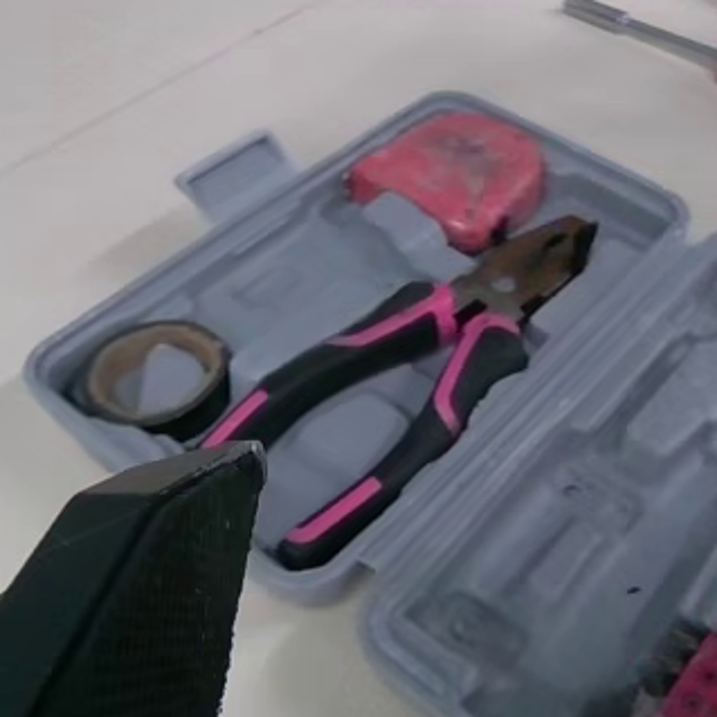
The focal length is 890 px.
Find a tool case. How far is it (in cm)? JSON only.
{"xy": [540, 556], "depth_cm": 23.2}
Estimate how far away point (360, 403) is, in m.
0.261
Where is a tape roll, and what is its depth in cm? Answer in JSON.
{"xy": [120, 358], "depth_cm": 26.7}
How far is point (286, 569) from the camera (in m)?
0.224
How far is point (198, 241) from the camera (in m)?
0.291
